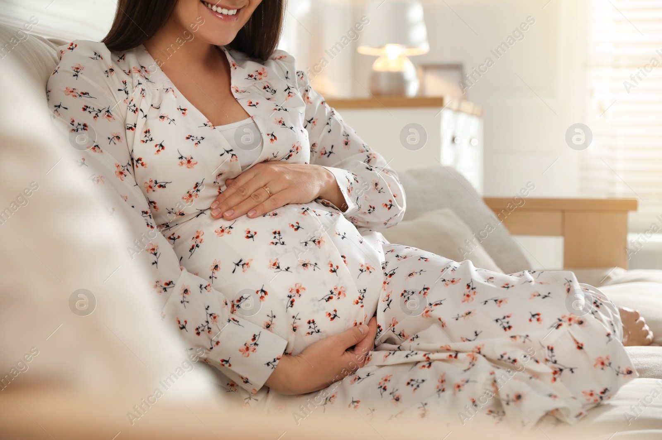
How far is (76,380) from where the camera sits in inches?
17.1

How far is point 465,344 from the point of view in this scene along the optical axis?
0.76 metres

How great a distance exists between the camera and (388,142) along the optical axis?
2.32 metres

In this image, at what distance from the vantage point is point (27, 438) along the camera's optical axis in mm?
376

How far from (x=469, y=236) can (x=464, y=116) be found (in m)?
1.26

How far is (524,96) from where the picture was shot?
316 centimetres

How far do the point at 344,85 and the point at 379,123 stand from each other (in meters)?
1.02

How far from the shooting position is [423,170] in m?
1.71

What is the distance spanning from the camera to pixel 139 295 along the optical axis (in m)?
0.49

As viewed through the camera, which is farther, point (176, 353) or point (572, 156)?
point (572, 156)

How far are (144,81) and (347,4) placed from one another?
103 inches

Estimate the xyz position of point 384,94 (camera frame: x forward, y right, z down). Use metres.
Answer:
(2.61, 0.25, -0.59)

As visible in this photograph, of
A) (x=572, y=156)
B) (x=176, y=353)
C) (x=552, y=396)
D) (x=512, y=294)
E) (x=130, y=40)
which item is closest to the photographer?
(x=176, y=353)

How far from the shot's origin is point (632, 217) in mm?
3039

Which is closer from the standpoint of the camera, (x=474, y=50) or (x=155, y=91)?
(x=155, y=91)

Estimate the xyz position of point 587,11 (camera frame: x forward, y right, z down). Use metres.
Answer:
(3.04, 1.41, -1.14)

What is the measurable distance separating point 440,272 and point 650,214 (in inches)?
104

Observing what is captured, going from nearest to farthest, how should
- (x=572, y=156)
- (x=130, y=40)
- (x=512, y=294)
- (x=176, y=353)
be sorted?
(x=176, y=353), (x=512, y=294), (x=130, y=40), (x=572, y=156)

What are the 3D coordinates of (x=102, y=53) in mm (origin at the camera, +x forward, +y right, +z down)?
(903, -373, -272)

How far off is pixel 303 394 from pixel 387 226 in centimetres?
45

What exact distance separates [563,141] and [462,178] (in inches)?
65.8

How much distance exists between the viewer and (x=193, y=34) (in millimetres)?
1002

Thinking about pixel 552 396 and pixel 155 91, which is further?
pixel 155 91
